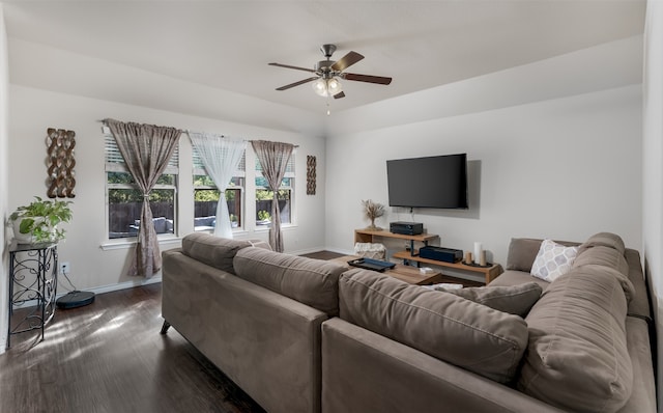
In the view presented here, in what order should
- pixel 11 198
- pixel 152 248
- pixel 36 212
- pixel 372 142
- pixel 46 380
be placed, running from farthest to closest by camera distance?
pixel 372 142 > pixel 152 248 > pixel 11 198 > pixel 36 212 > pixel 46 380

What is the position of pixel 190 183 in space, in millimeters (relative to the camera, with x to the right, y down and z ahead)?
(-2173, -358, 4895)

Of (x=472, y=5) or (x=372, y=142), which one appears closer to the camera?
(x=472, y=5)

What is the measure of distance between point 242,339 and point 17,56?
3771 mm

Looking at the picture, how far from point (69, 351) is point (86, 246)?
1.82 metres

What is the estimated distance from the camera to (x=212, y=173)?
5109 mm

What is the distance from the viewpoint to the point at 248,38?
2.95 metres

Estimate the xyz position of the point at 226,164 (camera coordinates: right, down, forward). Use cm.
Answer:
(-172, -69, 521)

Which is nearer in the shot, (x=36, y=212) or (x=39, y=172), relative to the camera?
(x=36, y=212)

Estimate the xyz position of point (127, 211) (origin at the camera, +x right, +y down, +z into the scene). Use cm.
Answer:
(-279, 6, 437)

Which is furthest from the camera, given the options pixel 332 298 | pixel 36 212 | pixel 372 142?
pixel 372 142

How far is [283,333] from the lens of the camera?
5.04 feet

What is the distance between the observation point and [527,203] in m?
4.21

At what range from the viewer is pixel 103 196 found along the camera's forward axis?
411cm

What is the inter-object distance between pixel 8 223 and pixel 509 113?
5.77 metres

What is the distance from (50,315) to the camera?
3.24m

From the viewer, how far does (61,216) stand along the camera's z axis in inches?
119

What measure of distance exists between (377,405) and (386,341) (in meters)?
0.22

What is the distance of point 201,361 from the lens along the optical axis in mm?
2420

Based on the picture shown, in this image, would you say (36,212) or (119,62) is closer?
(36,212)

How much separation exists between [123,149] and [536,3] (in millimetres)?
4683

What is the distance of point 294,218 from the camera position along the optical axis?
6473 mm

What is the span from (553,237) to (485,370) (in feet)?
12.6
